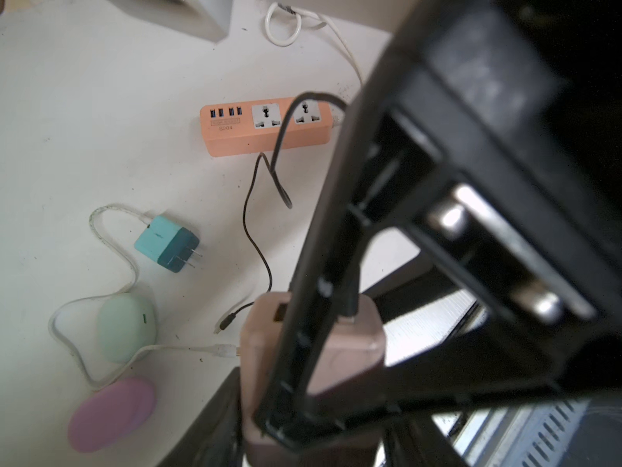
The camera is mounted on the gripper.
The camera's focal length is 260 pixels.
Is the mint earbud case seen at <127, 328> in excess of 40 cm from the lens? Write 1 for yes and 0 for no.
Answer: 0
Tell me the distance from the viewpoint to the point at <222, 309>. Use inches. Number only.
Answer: 10.5
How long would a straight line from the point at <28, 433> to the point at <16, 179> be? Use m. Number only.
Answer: 0.248
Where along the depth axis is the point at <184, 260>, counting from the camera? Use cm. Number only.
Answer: 27.5
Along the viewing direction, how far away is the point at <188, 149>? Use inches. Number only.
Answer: 12.9
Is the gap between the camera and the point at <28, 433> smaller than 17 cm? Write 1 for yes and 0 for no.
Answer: 0
